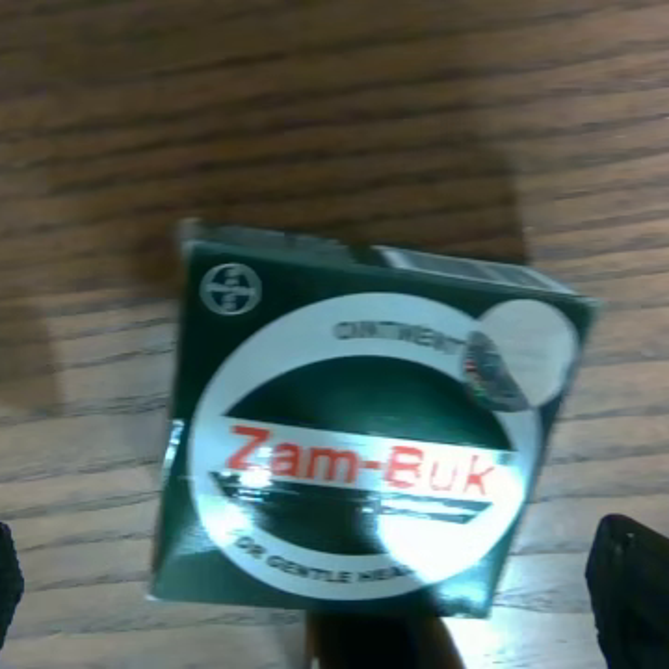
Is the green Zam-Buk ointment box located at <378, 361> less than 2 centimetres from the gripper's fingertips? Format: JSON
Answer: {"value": false}
